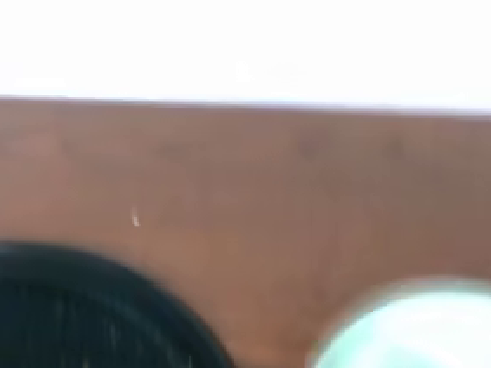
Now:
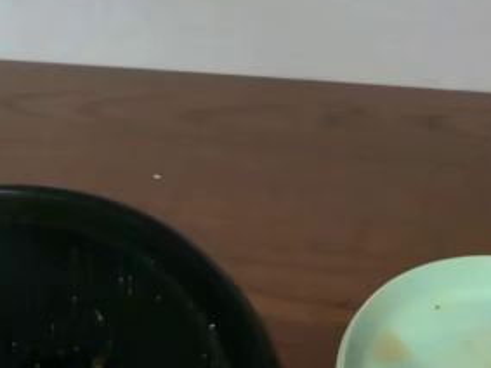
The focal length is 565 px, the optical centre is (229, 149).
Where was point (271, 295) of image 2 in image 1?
[243, 338]
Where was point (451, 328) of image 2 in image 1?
[404, 365]
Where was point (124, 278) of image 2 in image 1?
[107, 328]
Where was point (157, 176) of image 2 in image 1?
[134, 217]
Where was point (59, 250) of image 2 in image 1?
[46, 303]
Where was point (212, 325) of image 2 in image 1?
out of view
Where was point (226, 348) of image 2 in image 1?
out of view
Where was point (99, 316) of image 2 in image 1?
out of view
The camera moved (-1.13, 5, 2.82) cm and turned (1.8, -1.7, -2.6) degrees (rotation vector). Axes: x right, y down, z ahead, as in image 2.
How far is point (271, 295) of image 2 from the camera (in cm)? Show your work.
Same point in image 1: (243, 338)
Lens distortion: small
Corrected for the turn = (243, 338) rotated by (-1.8, 1.7, 2.6) degrees = (251, 359)
Parallax in y = 359 - 295 = 64 px
Pixels from centre = 359 - 149 = 210 px
Depth = (focal length * move down - pixels from centre * move ahead) / parallax = (565 * 5 - 210 * 2.82) / 64 = (2825 - 592.2) / 64 = 2232.8 / 64 = 34.9 cm
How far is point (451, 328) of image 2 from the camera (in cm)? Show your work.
Same point in image 1: (404, 365)
Lens distortion: small
Corrected for the turn = (404, 365) rotated by (-1.8, 1.7, 2.6) degrees = (414, 396)
Parallax in y = 396 - 328 = 68 px
Pixels from centre = 396 - 149 = 247 px
Depth = (focal length * move down - pixels from centre * move ahead) / parallax = (565 * 5 - 247 * 2.82) / 68 = (2825 - 696.54) / 68 = 2128.46 / 68 = 31.3 cm
